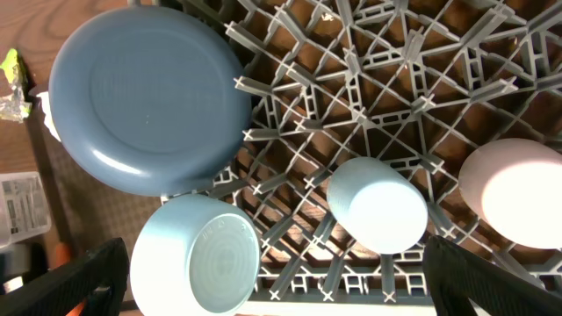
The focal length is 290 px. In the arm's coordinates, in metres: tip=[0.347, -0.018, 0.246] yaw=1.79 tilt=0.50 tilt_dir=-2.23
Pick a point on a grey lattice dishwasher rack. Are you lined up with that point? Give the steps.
Grey lattice dishwasher rack: at (523, 77)
Spot straight below the gripper: (339, 188)
Gap right in the picture ≈ 0.157 m
Gap up in the picture ≈ 0.099 m
Picture right, in the arm's axes = (cos(yaw), sin(yaw)) = (cos(1.79), sin(1.79)) = (-0.217, 0.976)
Picture up, in the arm's axes = (-sin(yaw), cos(yaw)) = (-0.976, -0.217)
Move = gap right × picture right + gap up × picture up = 0.157 × (-0.217, 0.976) + 0.099 × (-0.976, -0.217) = (-0.131, 0.132) m
Target = tip + move = (0.347, -0.018) + (-0.131, 0.132) = (0.216, 0.114) m
Distance to move = √((-0.131)² + 0.132²) = 0.186 m
Lined up (within 0.02 m)? 0.186 ≥ 0.02, so no
